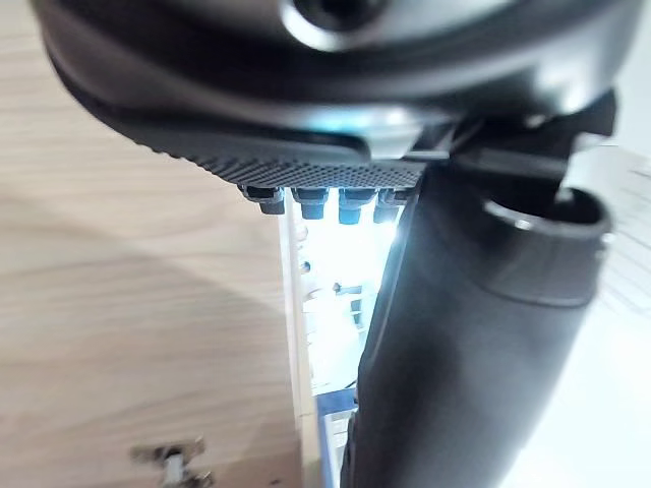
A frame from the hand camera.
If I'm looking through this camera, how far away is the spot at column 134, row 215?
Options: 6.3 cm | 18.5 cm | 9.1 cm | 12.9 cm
18.5 cm
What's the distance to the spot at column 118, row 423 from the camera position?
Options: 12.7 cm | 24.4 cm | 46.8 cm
24.4 cm
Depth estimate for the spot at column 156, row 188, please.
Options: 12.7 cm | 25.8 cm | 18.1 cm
18.1 cm
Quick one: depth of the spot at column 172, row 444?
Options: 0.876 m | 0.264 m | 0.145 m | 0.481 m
0.264 m
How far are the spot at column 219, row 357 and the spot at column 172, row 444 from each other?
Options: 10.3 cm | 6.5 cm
10.3 cm
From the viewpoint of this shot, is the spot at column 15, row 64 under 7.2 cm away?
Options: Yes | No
No
